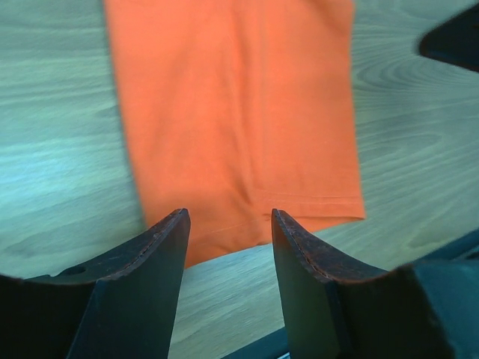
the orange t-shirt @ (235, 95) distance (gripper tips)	4 in.
